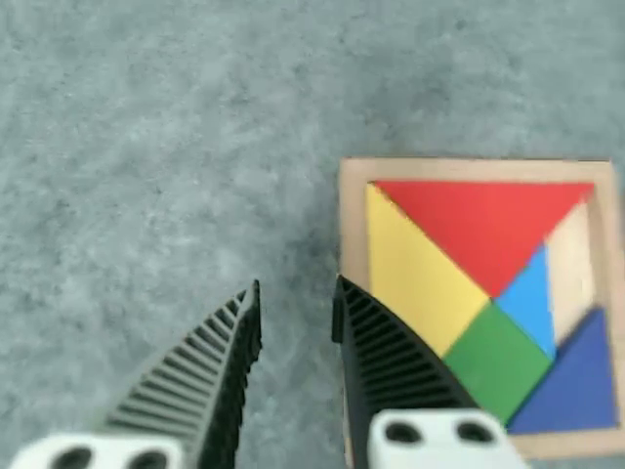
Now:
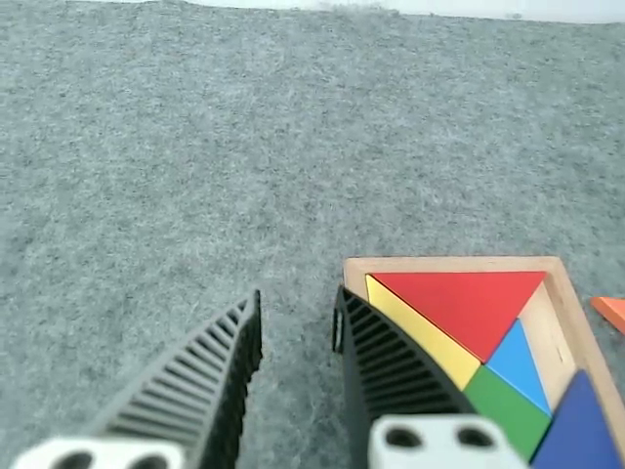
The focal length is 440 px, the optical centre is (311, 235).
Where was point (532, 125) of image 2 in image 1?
out of view
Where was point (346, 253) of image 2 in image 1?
[342, 146]
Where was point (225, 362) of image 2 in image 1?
on the gripper
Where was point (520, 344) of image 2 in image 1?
[539, 276]
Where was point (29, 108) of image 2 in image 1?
out of view
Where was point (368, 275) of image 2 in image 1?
[369, 183]
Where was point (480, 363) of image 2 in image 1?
[489, 301]
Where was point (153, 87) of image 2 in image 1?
out of view
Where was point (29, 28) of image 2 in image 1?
out of view
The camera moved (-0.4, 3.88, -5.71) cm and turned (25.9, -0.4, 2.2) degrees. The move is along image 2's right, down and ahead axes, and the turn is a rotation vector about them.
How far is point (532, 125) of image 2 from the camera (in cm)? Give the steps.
Match in image 1: out of view, so can't triangulate
Depth ≈ 32.1 cm
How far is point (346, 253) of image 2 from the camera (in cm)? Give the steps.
Match in image 1: (342, 146)
Lens distortion: small
Without the rotation = (342, 146) rotated by (-25.9, 0.4, -2.2) degrees = (346, 347)
Disparity in y = 347 − 253 = 94 px
Pixels from centre = 347 − 235 = 112 px
Depth = (focal length × move down − pixels from centre × move ahead) ÷ disparity = (440 × 3.88 − 112 × (-5.71)) ÷ 94 = (1707.2 − (-639.52)) ÷ 94 = 2346.72 ÷ 94 = 25.0 cm
